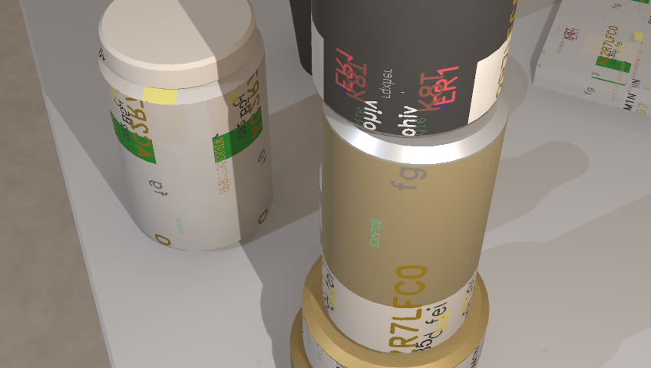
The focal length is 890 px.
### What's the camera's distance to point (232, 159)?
approximately 45.8 centimetres

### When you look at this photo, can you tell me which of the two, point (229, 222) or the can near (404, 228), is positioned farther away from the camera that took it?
point (229, 222)

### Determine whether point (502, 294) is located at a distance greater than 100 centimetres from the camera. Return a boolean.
false

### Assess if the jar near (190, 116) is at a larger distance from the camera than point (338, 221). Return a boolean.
true

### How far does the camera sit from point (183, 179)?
approximately 45.7 centimetres

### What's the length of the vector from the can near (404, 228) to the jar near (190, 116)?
approximately 15.4 centimetres

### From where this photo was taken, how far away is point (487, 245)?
approximately 50.9 centimetres

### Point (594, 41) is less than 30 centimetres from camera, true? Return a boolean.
false

